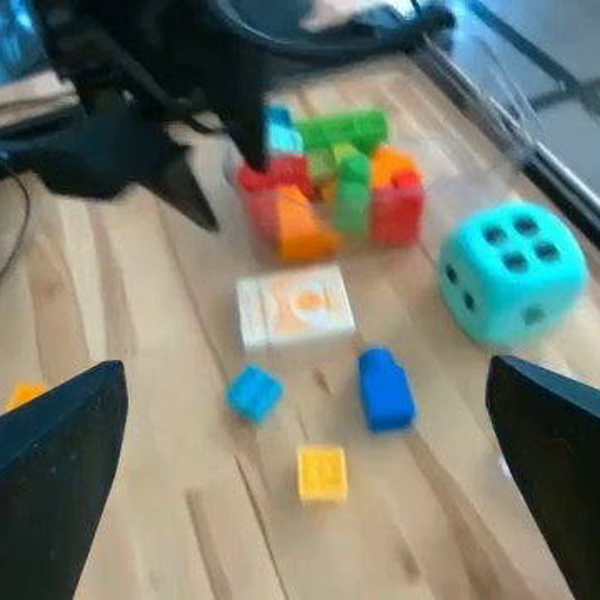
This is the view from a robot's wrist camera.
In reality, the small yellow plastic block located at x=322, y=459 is 3.2 cm wide.
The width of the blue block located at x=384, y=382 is 3.4 cm.
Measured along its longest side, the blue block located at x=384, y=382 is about 6.1 cm.
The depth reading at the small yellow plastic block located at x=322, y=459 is 37.8 cm.
